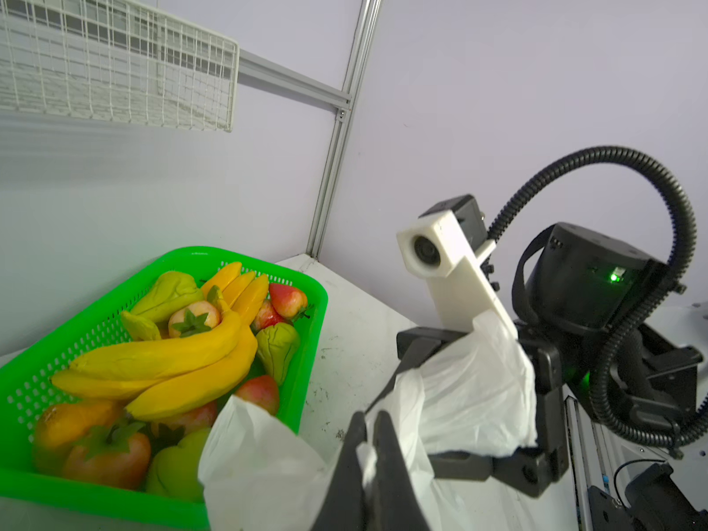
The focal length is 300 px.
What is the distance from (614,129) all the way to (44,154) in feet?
2.737

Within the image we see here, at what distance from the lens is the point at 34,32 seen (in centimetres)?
30.7

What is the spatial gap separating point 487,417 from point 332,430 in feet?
1.104

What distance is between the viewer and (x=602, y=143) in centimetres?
50.9

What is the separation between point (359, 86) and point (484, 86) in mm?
292

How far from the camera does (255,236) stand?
702 millimetres

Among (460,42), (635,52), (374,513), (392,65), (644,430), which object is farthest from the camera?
(392,65)

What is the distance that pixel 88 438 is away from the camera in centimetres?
27.3

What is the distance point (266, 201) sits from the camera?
683mm

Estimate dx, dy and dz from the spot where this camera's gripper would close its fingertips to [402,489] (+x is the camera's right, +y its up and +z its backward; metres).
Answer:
(0.005, 0.004, 0.030)

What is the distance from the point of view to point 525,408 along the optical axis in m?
0.138

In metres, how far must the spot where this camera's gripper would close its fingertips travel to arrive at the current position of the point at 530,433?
0.097

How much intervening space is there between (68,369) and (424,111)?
692 millimetres

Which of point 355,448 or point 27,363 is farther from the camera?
point 27,363

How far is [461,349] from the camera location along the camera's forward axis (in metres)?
0.156

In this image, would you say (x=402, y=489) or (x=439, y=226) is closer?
(x=402, y=489)

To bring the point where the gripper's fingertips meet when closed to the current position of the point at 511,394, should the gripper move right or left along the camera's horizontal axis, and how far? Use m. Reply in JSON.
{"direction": "right", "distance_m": 0.070}

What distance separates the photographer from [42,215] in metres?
0.387

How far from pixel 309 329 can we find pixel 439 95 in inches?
20.96

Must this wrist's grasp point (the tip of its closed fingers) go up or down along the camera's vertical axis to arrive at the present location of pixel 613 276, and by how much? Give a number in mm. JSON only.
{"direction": "up", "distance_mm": 44}

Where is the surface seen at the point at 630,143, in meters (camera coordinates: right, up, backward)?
(0.486, 0.200, -0.490)

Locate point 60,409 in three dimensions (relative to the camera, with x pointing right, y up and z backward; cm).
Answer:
(-25.6, -11.8, -28.1)

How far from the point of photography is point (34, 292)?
1.357 ft

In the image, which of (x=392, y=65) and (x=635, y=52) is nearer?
(x=635, y=52)

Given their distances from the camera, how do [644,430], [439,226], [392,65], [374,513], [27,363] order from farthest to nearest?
[392,65]
[27,363]
[644,430]
[439,226]
[374,513]

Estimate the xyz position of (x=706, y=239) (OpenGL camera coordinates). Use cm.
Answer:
(60.0, 4.2, -46.7)

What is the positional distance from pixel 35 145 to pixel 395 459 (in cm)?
49.3
